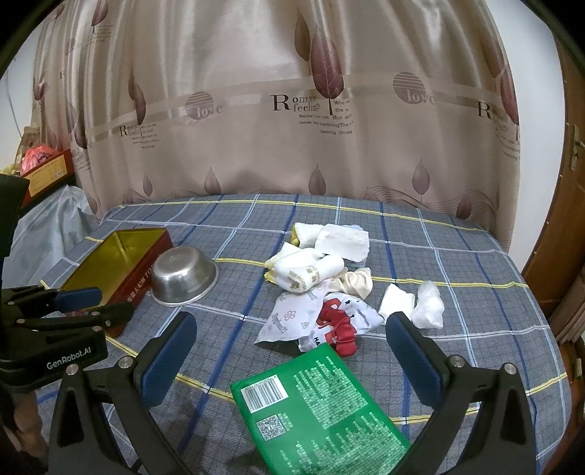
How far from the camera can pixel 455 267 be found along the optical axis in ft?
1.112

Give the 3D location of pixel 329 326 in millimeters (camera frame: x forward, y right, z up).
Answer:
(211, 37, -78)

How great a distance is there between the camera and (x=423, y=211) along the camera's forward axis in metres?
0.498

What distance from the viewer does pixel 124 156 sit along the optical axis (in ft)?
1.896

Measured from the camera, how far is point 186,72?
0.389 meters

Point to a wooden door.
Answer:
(570, 205)

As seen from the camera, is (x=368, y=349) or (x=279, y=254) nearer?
(x=368, y=349)

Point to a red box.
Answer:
(44,164)

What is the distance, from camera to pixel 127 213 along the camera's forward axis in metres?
0.593

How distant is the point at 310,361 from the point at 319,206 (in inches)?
15.83

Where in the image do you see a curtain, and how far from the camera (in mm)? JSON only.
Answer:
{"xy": [293, 110], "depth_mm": 444}

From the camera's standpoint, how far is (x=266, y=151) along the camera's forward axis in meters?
0.512

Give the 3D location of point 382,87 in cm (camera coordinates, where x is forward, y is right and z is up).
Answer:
(36.6, 19.6, 34.8)

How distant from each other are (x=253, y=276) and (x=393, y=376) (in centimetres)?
24.6

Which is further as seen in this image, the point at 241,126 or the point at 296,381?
the point at 241,126

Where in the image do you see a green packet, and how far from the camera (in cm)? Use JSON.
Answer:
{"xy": [318, 406], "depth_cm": 13.2}

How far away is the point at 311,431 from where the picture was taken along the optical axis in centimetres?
11.4

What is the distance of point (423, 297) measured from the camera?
25.0 cm

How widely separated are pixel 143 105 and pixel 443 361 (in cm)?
74.8

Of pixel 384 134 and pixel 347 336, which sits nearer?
pixel 347 336

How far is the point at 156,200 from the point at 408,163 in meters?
0.760
